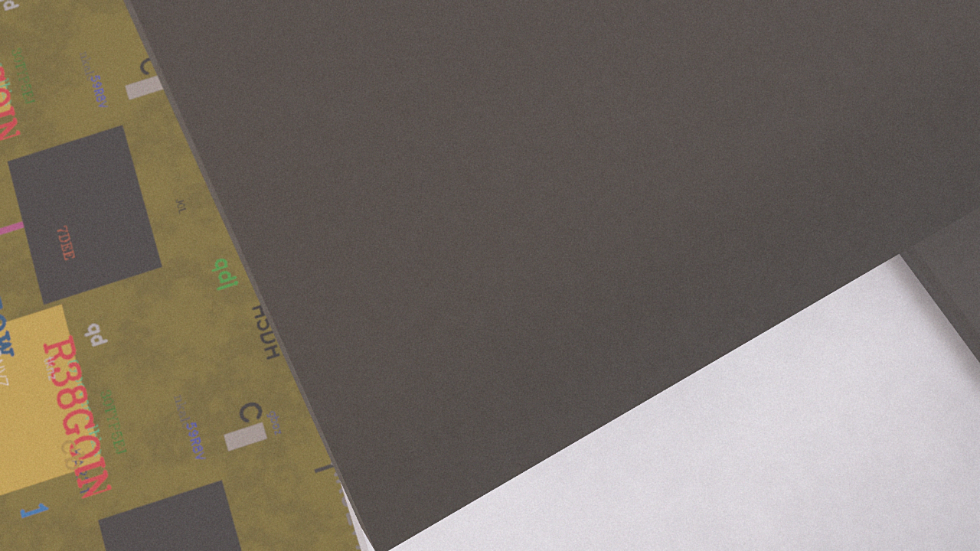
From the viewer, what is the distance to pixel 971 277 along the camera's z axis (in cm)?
60.4

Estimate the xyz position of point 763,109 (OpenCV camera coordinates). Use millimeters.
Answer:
(50, -30, 409)

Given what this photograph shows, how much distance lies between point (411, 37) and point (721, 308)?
18.2cm

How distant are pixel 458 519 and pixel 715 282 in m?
0.154

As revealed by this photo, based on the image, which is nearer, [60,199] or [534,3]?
[534,3]

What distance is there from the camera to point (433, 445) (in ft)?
1.514

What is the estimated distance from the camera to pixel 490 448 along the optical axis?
18.95 inches

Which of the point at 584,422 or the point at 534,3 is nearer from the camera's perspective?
the point at 534,3

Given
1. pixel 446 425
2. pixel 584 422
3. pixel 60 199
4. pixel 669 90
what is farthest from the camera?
pixel 60 199

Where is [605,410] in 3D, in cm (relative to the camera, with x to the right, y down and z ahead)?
(2.6, 3.0, 50.1)

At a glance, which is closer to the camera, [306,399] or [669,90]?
[669,90]

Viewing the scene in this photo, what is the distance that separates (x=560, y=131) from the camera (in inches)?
14.62

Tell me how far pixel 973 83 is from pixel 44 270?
1.002 meters

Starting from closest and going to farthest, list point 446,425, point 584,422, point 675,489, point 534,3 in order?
point 534,3 < point 446,425 < point 584,422 < point 675,489

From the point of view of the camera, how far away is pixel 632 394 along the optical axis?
1.647 feet

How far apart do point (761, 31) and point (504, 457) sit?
144 millimetres

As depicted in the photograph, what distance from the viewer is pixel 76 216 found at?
4.581 ft

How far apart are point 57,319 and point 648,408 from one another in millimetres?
823

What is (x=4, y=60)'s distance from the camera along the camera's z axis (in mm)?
1446

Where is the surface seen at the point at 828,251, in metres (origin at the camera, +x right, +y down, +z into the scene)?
(0.075, -0.005, 0.492)

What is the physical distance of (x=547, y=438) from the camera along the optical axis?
496 mm

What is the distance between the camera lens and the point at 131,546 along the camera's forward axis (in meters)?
1.307

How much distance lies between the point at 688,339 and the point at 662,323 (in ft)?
0.063
